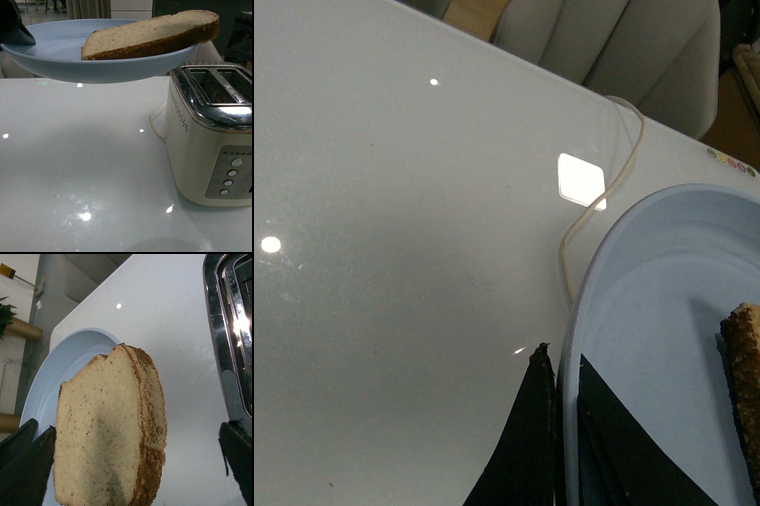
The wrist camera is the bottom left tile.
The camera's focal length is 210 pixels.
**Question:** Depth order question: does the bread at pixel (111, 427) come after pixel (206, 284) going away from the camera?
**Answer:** No.

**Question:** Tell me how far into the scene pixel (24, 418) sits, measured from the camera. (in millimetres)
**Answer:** 256 mm.

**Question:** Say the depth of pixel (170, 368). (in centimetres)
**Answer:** 46.6 cm.

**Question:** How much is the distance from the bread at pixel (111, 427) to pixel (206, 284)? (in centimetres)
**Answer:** 19.5 cm.

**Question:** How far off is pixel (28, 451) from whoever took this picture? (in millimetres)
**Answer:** 78 mm.

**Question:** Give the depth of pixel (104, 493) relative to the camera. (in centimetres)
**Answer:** 10.6 cm.

